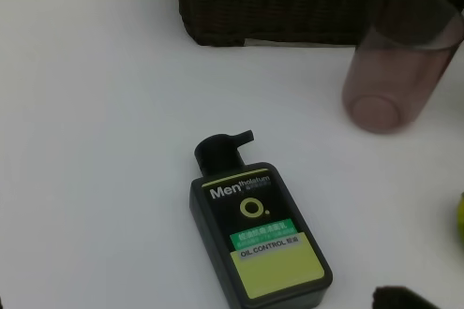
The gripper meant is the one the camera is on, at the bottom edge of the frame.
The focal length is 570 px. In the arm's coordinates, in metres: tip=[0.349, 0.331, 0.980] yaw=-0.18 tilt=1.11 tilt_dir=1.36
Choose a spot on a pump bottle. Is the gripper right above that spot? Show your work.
Pump bottle: pixel (260, 245)
Spot straight below the gripper: below the picture
Offset right in the picture: about 0.068 m
Offset up in the picture: about 0.147 m
Picture right, in the arm's axes = (cos(yaw), sin(yaw)) = (cos(-0.18), sin(-0.18)) = (0.984, -0.179)
Picture up, in the arm's axes = (-sin(yaw), cos(yaw)) = (0.179, 0.984)
Move = offset right * picture right + offset up * picture up = 0.068 * (0.984, -0.179) + 0.147 * (0.179, 0.984) = (0.093, 0.132) m
New position = tip + move = (0.349, 0.331) + (0.093, 0.132) = (0.442, 0.463) m
Length of the move = sqrt(0.093^2 + 0.132^2) = 0.161 m
Lined up (within 0.02 m)? 0.161 >= 0.02, so no
